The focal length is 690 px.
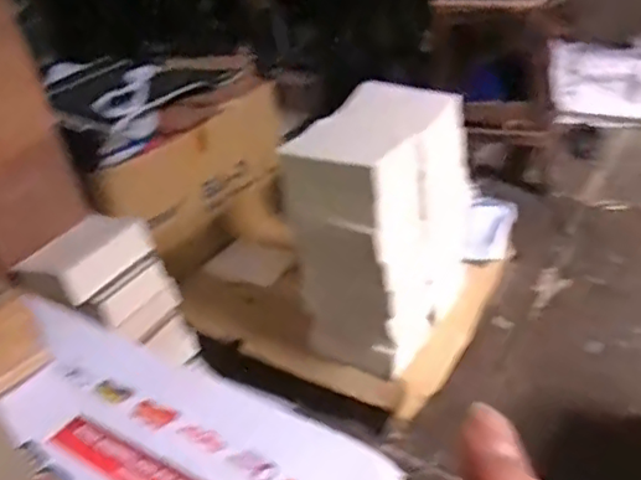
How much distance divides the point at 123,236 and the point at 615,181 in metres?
1.67

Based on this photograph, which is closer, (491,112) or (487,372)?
(487,372)

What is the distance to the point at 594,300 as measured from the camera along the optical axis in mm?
1860

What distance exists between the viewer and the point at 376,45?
2.38 meters

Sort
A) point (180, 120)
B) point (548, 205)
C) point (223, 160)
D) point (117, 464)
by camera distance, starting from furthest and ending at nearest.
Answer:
point (548, 205) > point (223, 160) > point (180, 120) > point (117, 464)

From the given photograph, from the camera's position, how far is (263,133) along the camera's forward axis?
2085 millimetres

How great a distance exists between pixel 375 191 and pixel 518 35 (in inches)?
57.93

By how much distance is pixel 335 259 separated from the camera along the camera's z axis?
1.36 metres

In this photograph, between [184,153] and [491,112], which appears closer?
[184,153]

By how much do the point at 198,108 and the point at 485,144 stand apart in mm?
1198

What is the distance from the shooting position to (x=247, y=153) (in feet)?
6.75

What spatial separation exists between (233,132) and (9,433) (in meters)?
1.46

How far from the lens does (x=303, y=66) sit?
2.26 meters

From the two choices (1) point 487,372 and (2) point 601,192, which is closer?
(1) point 487,372

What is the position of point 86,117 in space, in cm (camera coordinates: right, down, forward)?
(-56.9, -29.8, 169.5)

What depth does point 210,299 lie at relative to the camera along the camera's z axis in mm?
1984

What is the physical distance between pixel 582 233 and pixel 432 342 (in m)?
0.78

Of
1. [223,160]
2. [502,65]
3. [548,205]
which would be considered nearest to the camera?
[223,160]

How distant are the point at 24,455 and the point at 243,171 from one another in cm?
156.9

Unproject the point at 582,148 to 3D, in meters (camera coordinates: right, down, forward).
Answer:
(0.937, -0.329, 2.469)

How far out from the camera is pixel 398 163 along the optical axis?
1283 millimetres

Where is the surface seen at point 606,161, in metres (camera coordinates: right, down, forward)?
(0.990, -0.270, 2.382)

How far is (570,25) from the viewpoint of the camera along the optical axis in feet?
8.02
